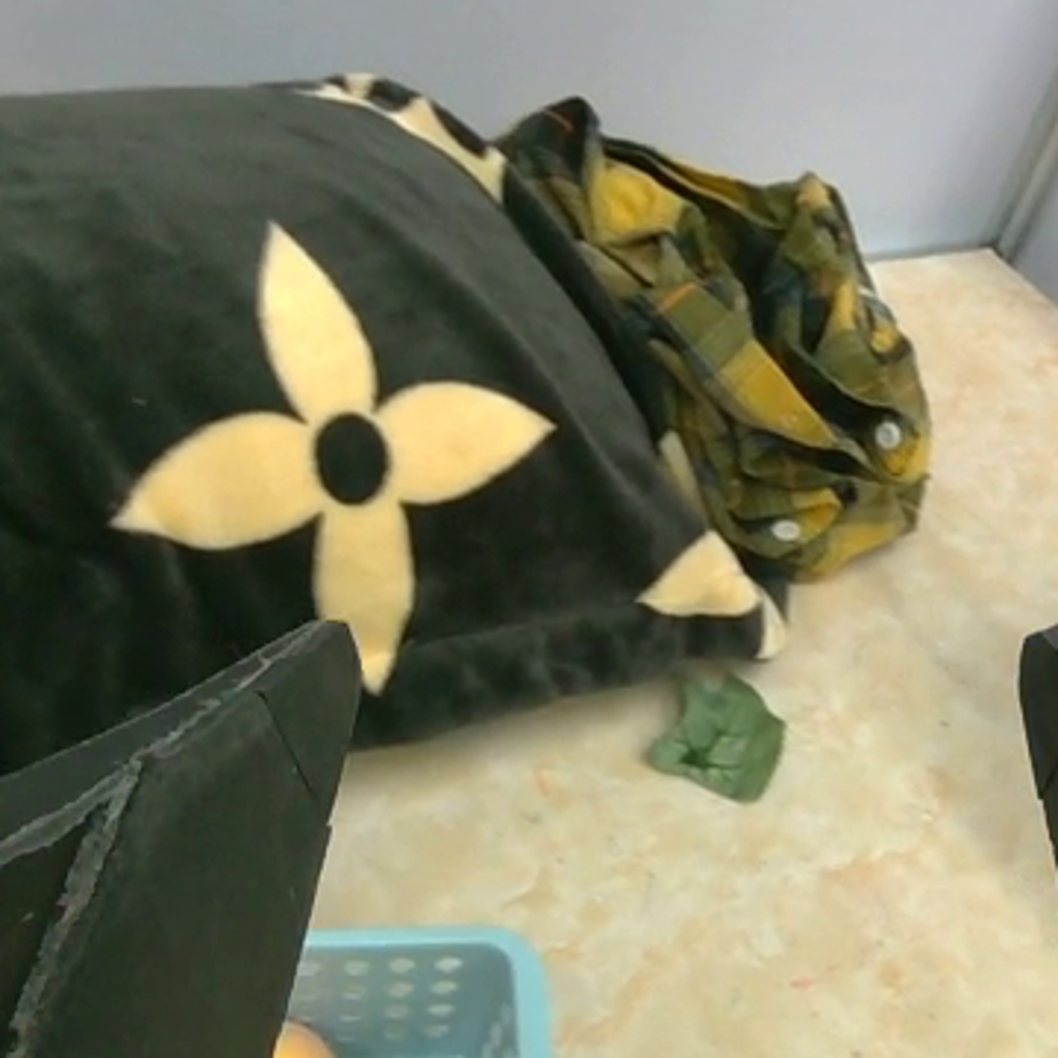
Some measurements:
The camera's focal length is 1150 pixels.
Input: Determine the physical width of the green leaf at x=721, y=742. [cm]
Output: 5.2 cm
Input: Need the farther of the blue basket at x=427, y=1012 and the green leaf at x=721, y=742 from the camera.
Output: The green leaf
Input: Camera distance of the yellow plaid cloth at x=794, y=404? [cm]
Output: 49.9 cm
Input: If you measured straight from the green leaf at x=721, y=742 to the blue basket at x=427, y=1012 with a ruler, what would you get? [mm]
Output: 199 mm
